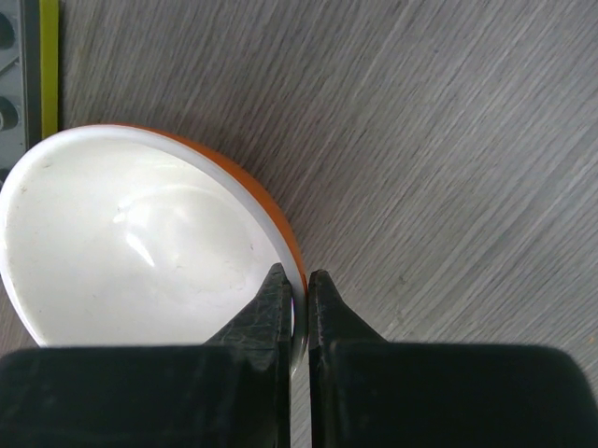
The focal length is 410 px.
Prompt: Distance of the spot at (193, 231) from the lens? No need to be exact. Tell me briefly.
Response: About 17 centimeters from the camera.

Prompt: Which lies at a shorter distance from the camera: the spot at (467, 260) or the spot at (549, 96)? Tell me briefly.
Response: Pretty sure it's the spot at (549, 96).

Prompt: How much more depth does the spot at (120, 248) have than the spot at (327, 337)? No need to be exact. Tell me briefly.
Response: My estimate is 9 centimeters.

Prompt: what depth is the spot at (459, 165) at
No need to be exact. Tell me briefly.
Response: It's about 16 centimeters away.

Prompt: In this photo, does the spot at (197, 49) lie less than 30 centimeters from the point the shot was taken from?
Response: yes

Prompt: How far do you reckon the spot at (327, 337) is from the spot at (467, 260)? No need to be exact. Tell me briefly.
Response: About 11 centimeters, straight-line.

